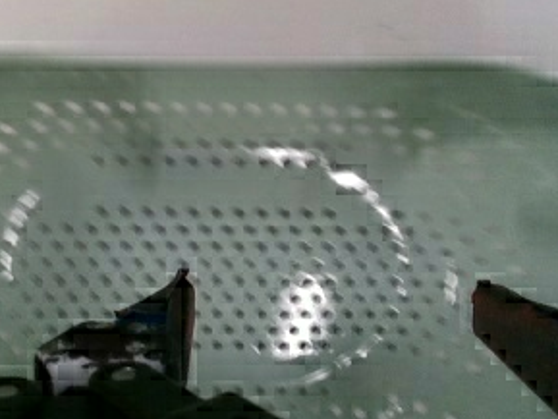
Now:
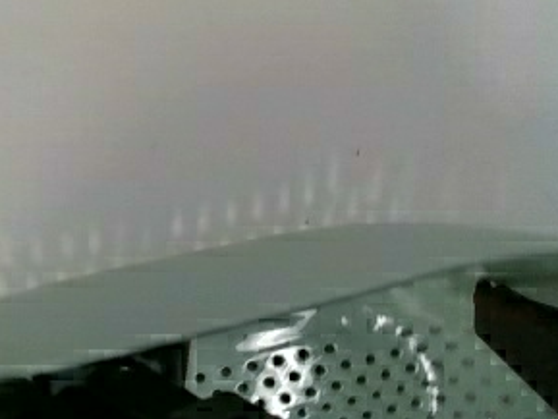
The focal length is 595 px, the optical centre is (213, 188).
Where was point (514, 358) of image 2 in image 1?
on the gripper
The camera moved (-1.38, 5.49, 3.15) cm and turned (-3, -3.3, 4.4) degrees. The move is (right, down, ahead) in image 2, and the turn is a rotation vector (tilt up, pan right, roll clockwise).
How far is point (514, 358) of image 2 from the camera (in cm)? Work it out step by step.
Same point in image 1: it moves with the camera, so can't triangulate
Depth: about 14.7 cm
